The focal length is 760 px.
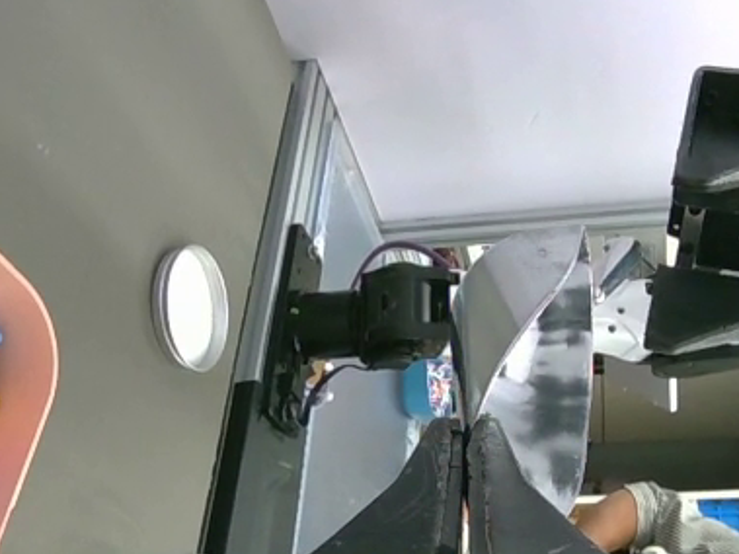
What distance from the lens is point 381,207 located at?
1.026 m

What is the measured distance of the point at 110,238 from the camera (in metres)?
0.461

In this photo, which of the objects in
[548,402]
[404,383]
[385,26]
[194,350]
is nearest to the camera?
[548,402]

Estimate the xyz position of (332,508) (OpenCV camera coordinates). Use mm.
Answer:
(-38, 241, 788)

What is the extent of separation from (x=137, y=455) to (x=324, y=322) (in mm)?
238

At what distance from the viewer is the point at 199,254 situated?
0.549 metres

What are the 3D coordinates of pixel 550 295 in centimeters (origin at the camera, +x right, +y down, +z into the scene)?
(3.8, 0.4, 15.8)

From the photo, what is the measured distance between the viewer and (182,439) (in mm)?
521

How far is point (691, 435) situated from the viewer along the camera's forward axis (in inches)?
155.82

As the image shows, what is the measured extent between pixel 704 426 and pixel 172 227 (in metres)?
3.980

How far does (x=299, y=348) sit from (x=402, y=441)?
1.500 ft

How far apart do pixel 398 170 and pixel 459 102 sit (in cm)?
13.8

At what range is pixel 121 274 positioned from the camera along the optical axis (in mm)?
469

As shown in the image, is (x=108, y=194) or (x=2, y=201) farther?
(x=108, y=194)

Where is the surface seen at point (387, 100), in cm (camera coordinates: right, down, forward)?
(2.2, -19.6, 87.3)

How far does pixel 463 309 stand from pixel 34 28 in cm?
33.7

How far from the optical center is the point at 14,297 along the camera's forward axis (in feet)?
1.077

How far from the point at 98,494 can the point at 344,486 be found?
0.435 m

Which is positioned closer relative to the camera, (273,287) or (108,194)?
(108,194)

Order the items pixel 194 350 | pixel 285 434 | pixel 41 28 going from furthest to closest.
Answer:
pixel 285 434
pixel 194 350
pixel 41 28

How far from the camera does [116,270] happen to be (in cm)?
46.3

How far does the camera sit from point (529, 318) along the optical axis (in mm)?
148

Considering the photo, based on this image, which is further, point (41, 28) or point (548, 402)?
point (41, 28)
